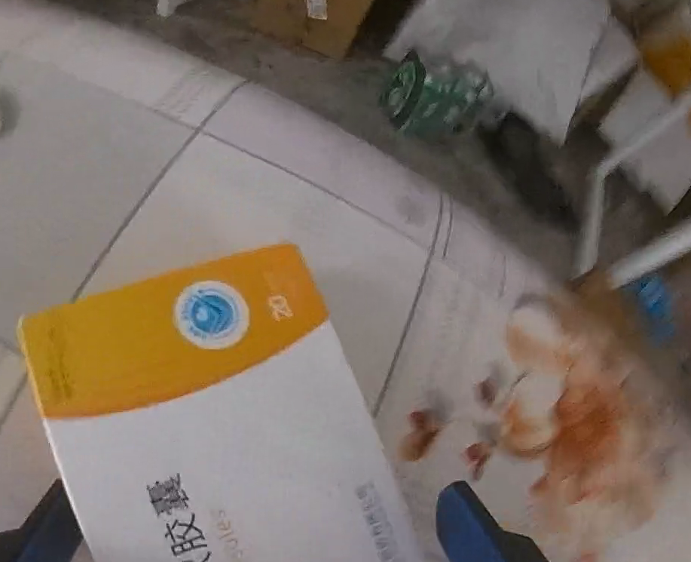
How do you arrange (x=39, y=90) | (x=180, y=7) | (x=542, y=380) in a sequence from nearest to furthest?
(x=39, y=90)
(x=542, y=380)
(x=180, y=7)

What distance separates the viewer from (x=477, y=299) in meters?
0.188

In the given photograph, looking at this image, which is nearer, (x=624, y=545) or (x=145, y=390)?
(x=145, y=390)

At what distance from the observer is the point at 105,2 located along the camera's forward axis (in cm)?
84.0

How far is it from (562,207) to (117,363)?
118.4 centimetres

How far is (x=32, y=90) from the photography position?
148mm

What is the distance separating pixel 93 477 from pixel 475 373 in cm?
13.7

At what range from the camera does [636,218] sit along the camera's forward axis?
4.201 ft

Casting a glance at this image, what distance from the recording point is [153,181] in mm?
151

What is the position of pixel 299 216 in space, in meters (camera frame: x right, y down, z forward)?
(-0.016, -0.024, 0.168)

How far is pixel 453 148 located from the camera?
1.007 metres

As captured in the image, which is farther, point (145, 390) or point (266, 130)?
point (266, 130)

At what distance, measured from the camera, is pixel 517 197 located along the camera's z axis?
1.037 meters

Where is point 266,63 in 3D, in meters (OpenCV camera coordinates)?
(-0.143, -0.461, 0.897)

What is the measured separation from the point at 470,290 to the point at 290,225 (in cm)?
7.8

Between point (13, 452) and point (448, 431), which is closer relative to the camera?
point (13, 452)

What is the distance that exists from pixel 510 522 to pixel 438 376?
6.5 cm

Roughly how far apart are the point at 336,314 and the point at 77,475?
0.098 meters

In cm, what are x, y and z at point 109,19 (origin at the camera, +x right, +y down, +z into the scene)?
(-47.1, -60.4, 81.7)

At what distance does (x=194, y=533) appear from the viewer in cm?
8.6

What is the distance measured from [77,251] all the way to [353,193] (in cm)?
10.4

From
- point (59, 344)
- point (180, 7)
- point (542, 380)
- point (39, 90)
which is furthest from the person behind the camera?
point (180, 7)

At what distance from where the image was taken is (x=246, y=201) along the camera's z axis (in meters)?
0.162
